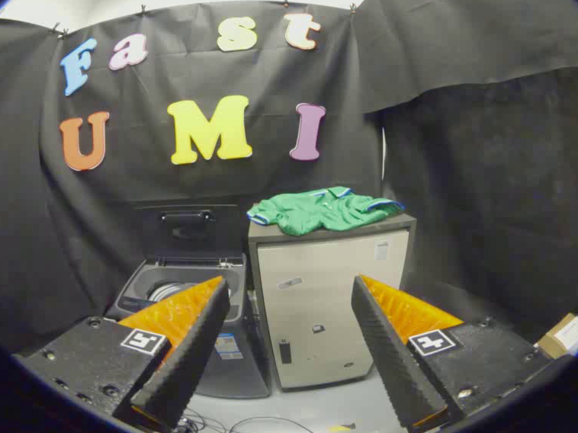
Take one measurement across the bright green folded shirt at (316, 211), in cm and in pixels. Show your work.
Physical size ≈ 36.6 cm
Opposite edges: (249, 220), (396, 201)
Size in pixels = sqrt((396 - 249)^2 + (220 - 201)^2) = 148 px
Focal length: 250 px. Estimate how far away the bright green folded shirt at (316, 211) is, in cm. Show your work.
Distance = focal length * physical size / size in pixels = 250 * 36.6 / 148 = 61.8 cm
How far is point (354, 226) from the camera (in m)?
0.543
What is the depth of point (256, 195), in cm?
113.1
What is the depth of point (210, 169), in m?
1.064
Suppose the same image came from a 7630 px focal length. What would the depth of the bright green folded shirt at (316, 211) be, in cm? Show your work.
Distance = focal length * physical size / size in pixels = 7630 * 36.6 / 148 = 1886.9 cm
